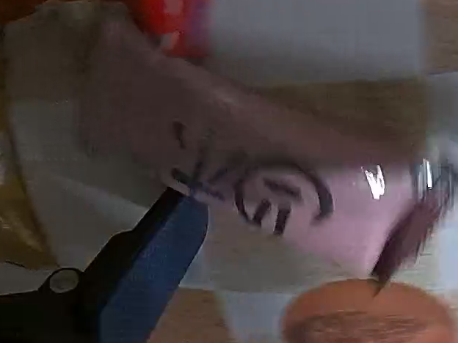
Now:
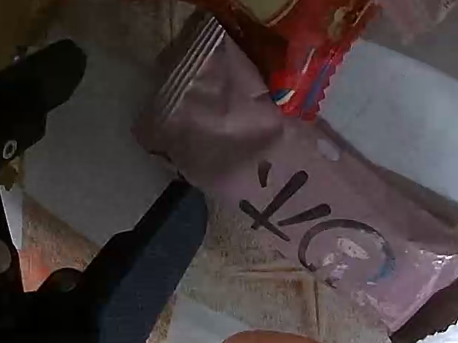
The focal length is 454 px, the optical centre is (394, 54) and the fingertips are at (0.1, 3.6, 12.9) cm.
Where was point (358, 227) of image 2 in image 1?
[276, 166]
